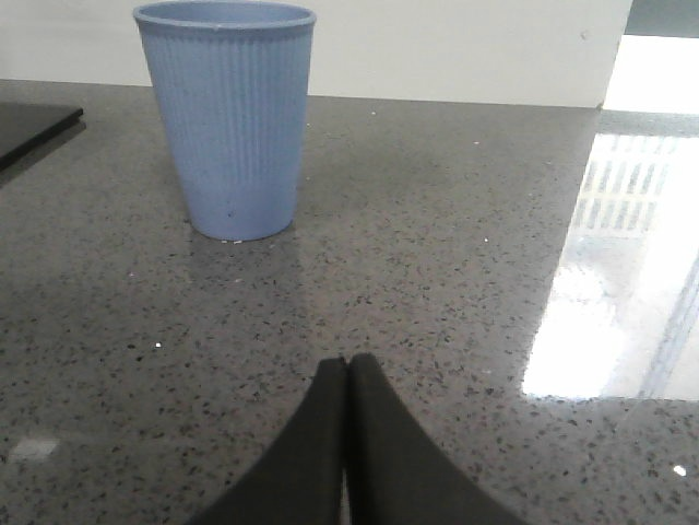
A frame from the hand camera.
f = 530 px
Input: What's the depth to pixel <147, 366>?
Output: 20.0 centimetres
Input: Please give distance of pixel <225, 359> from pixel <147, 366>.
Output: 2.8 centimetres
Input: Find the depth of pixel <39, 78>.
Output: 53.7 centimetres
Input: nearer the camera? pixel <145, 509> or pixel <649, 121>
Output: pixel <145, 509>
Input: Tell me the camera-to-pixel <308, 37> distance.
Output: 24.4 centimetres
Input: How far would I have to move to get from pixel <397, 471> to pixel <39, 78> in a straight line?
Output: 60.2 centimetres
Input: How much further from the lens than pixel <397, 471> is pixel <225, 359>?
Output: 13.8 centimetres
